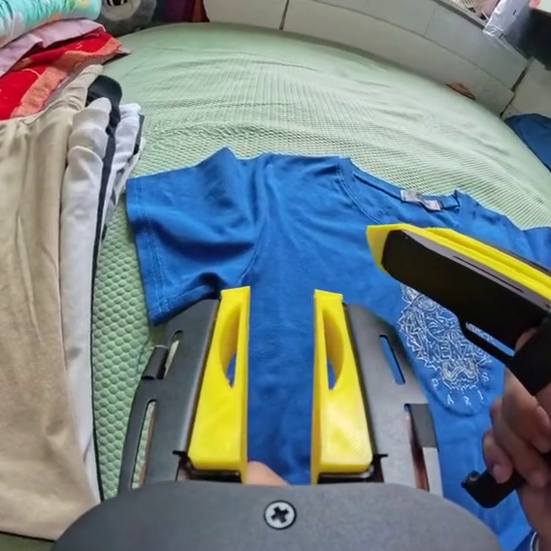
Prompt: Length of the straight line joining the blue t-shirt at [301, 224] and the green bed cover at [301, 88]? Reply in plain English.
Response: I'd say 0.487 metres.

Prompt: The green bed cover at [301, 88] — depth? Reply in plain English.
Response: 0.584 metres.

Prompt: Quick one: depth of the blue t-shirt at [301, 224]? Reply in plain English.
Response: Somewhere near 0.308 metres.

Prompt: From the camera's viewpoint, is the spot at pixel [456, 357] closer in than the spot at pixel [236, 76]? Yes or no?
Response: yes

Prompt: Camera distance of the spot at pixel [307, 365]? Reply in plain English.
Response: 0.225 metres, roughly.

